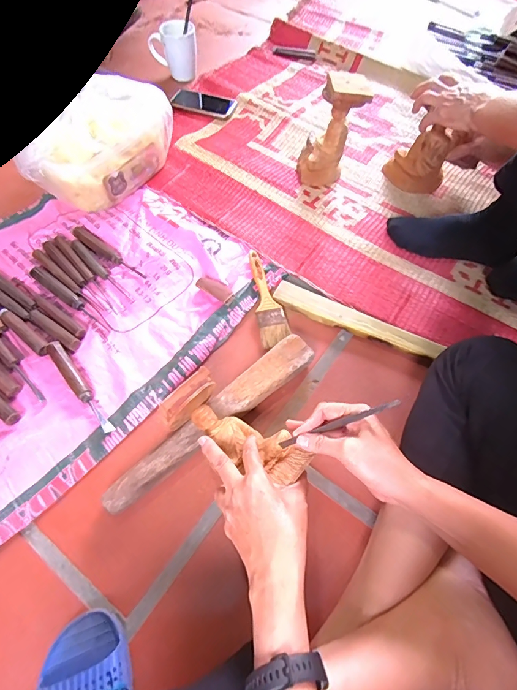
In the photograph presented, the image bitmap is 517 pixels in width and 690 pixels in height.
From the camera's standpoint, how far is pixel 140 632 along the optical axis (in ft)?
1.310

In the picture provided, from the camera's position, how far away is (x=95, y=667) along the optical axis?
0.361 meters

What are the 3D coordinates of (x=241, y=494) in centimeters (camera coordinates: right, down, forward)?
(-1.7, 14.7, 36.2)

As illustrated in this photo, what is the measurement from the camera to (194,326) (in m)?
0.581

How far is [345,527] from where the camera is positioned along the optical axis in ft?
1.492

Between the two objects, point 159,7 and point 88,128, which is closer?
point 88,128

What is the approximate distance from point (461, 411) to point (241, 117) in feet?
2.658

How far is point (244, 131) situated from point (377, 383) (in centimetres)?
65.1

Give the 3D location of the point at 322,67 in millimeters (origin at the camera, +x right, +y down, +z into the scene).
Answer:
(172, -746, 989)

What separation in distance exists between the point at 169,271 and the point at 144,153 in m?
0.259

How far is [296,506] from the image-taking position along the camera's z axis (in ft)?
1.179

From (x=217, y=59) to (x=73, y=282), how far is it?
2.537 ft

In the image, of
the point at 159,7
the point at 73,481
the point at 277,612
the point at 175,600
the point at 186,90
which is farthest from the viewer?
the point at 159,7

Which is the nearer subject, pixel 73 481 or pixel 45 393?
pixel 73 481

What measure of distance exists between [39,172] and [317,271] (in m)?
0.505

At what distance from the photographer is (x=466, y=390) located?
0.401 m

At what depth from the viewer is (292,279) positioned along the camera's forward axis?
0.638 meters

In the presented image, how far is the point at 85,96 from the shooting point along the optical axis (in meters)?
0.672

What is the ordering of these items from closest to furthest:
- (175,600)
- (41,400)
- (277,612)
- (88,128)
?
(277,612)
(175,600)
(41,400)
(88,128)

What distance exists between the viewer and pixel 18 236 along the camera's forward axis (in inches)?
26.16

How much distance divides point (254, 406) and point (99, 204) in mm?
494

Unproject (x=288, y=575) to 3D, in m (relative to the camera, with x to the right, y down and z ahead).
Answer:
(0.025, 0.193, 0.309)

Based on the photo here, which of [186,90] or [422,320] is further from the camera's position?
[186,90]
